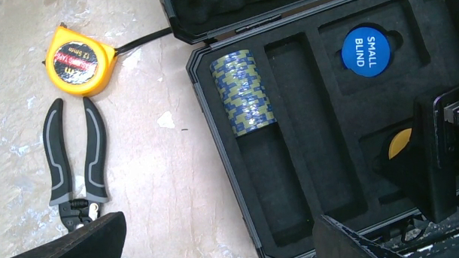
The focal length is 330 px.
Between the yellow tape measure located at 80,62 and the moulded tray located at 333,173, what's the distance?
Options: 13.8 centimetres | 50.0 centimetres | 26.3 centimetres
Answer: 26.3 centimetres
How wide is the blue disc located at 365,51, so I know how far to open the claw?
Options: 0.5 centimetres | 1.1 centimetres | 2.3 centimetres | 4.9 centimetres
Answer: 4.9 centimetres
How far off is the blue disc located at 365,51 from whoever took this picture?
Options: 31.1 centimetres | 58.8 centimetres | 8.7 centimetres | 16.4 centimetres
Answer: 31.1 centimetres
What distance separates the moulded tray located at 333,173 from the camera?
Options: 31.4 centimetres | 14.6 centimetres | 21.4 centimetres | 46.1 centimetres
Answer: 31.4 centimetres
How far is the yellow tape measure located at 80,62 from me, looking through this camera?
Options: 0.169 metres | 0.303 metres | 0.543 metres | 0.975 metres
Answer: 0.303 metres
